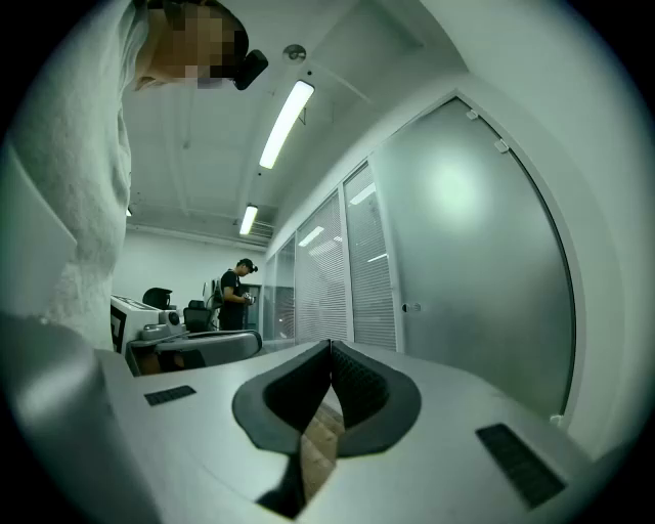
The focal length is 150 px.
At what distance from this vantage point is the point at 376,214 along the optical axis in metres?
1.134

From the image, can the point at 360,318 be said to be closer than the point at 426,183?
No

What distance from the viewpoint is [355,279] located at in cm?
124.2

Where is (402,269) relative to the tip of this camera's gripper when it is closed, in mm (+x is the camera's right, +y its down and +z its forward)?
(464, -8, 795)

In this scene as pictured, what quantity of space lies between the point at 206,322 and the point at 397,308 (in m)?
3.099

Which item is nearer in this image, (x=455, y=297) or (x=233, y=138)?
(x=455, y=297)

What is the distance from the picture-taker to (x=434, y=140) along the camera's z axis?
2.417ft

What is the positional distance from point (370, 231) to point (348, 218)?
0.342m

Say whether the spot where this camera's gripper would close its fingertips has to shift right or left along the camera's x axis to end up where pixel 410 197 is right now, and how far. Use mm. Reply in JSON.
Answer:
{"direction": "right", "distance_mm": 539}

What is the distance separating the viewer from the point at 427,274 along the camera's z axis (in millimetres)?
768

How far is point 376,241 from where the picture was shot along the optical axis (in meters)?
1.108

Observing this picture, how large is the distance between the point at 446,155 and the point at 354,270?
1046 mm

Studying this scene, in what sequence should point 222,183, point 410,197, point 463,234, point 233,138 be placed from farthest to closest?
point 222,183 → point 233,138 → point 410,197 → point 463,234

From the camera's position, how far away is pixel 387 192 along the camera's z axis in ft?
3.452

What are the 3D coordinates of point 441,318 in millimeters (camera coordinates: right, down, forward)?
(580, 290, 667)

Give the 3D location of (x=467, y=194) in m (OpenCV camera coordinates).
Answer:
(0.715, -0.348, 0.603)

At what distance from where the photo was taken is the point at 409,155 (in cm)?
89.6

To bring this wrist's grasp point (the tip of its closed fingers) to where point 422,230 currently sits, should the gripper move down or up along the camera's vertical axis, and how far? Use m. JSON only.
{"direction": "up", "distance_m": 0.238}

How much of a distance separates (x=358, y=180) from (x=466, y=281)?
3.956 feet

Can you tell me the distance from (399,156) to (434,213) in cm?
56.5

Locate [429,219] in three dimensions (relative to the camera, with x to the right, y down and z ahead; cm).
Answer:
(58.0, -24.7, 78.4)

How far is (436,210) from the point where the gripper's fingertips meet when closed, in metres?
0.955

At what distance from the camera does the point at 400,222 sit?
0.945m

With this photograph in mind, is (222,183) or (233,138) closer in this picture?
(233,138)

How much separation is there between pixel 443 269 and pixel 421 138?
3.001 feet

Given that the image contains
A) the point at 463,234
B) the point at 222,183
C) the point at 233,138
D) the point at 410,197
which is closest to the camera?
the point at 463,234

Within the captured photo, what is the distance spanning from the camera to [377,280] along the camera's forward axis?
1061mm
